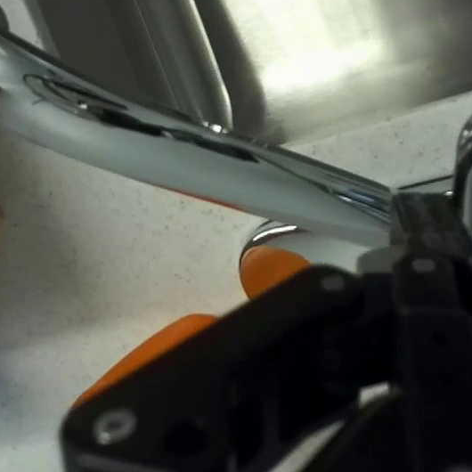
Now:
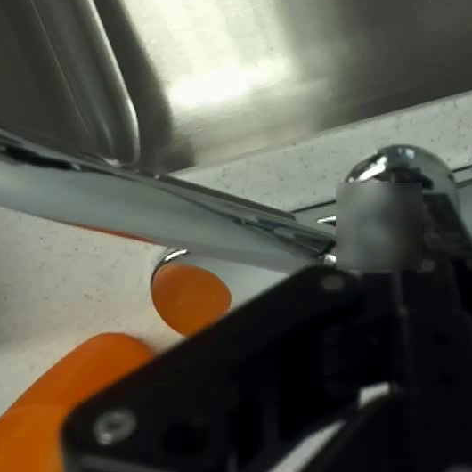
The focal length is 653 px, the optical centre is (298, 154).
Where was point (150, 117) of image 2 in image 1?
[243, 103]
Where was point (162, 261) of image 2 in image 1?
[250, 241]
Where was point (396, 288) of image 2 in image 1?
on the gripper
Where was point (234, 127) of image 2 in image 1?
[328, 112]
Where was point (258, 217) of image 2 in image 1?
[350, 188]
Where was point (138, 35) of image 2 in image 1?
[232, 19]
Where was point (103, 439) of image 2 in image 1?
on the gripper
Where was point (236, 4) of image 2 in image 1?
out of view
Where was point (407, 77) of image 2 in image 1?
out of view
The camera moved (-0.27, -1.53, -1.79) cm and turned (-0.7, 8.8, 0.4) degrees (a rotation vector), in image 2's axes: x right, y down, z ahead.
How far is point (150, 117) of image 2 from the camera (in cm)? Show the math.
Same point in image 1: (243, 103)
Lens distortion: small
With the camera's turn undone = (243, 103) rotated by (0.7, -8.8, -0.4) degrees = (139, 94)
Parallax in y = 94 - 117 = -23 px
Pixels from centre = 94 - 154 = -60 px
Depth = (focal length · move down - pixels from centre · move ahead) / parallax = (653 · (-1.53) - (-60) · (-1.79)) / (-23) = (-999.09 - 107.4) / (-23) = -1106.49 / (-23) = 48.1 cm
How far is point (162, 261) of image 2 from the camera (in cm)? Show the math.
Same point in image 1: (250, 241)
Lens distortion: small
With the camera's turn undone = (250, 241) rotated by (0.7, -8.8, -0.4) degrees = (148, 236)
Parallax in y = 236 - 261 = -25 px
Pixels from centre = 236 - 154 = 82 px
Depth = (focal length · move down - pixels from centre · move ahead) / parallax = (653 · (-1.53) - 82 · (-1.79)) / (-25) = (-999.09 - (-146.78)) / (-25) = -852.31 / (-25) = 34.1 cm
